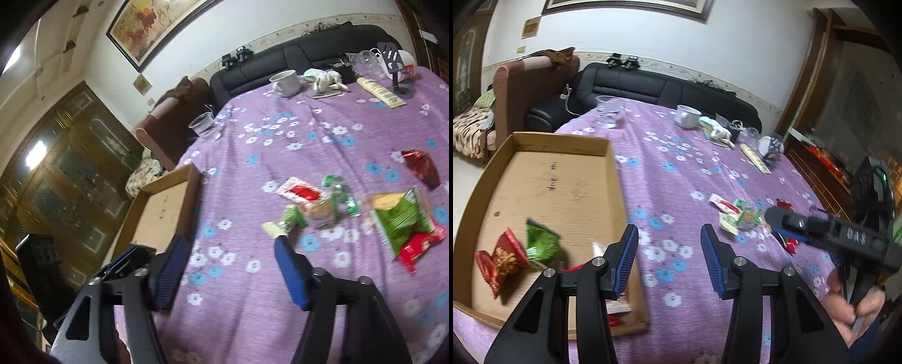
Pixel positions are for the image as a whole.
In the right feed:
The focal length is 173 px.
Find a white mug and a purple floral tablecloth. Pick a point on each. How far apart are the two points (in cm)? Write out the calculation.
White mug: at (687, 114), depth ≈ 53.4 cm
Purple floral tablecloth: at (677, 173), depth ≈ 34.9 cm
Offset in the image plane ≈ 21.1 cm
Depth offset = 53.4 - 34.9 = 18.5 cm
Straight-line distance = sqrt(offset in the image plane^2 + depth offset^2) = sqrt(21.1^2 + 18.5^2) = 28.1 cm
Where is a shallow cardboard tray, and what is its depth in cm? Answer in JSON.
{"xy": [565, 178], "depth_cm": 23.5}
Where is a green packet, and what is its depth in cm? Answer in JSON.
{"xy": [541, 243], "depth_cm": 12.3}
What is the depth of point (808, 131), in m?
1.19
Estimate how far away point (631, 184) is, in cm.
28.2
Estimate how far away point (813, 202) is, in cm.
43.6
